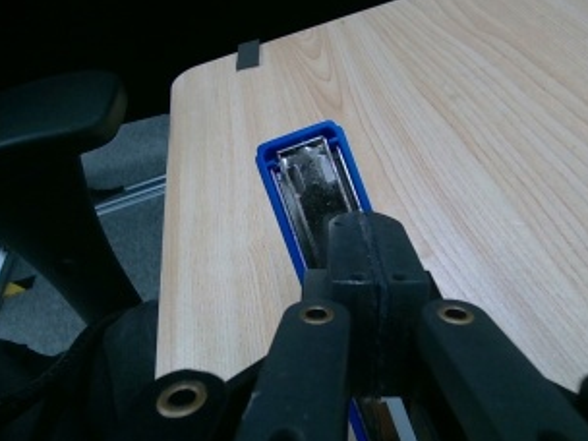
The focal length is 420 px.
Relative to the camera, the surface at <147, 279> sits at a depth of 1.130 m.
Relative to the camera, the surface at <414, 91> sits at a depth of 0.280 m.
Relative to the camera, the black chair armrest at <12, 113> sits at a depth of 0.302 m.
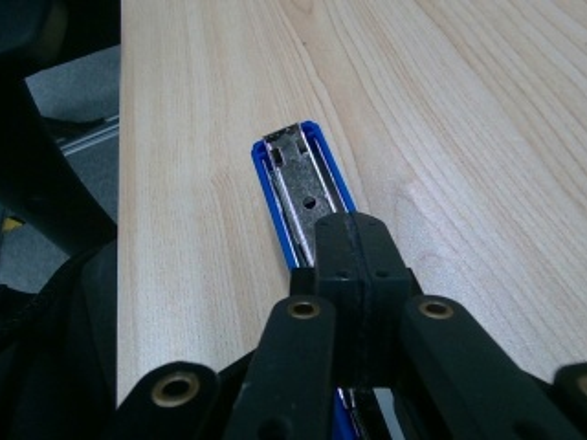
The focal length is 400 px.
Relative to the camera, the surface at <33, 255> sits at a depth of 1.122 m.
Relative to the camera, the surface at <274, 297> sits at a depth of 0.154 m.
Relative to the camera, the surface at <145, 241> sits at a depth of 0.187 m.
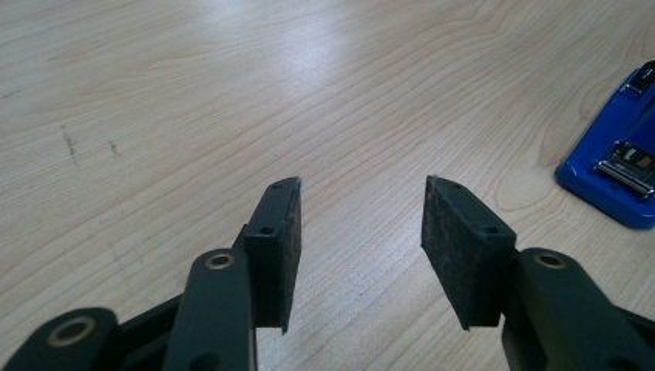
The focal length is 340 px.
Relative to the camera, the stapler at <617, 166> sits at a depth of 0.170 m.
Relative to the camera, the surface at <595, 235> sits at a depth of 0.165 m.
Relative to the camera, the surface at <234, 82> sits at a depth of 0.233 m.
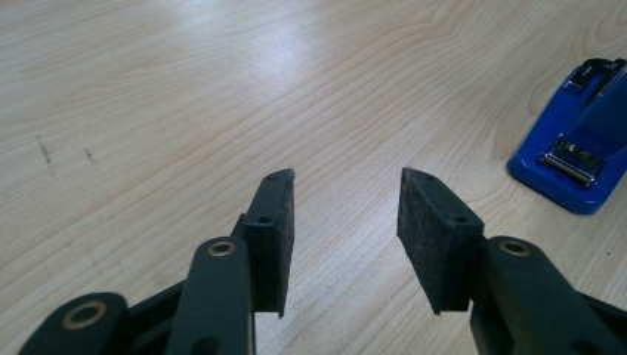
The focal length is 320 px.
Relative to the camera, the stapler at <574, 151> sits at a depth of 0.180 m.
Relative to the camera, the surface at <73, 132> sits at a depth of 0.208 m.
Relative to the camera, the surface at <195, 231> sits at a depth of 0.168 m.
